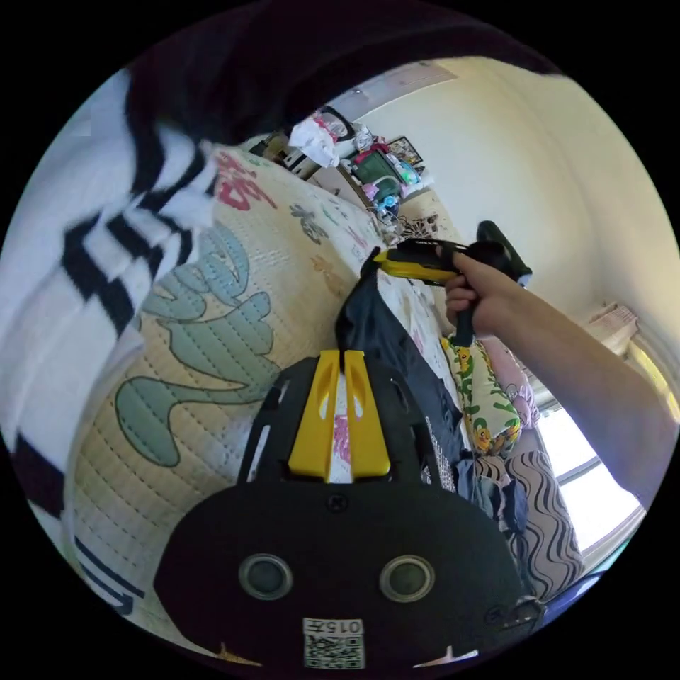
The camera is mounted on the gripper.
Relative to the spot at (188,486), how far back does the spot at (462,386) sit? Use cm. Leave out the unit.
151.2
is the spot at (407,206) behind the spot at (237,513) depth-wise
Yes
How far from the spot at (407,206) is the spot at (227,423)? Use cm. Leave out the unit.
276.7
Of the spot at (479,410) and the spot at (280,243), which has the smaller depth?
spot at (280,243)
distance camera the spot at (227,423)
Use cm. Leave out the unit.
13.0
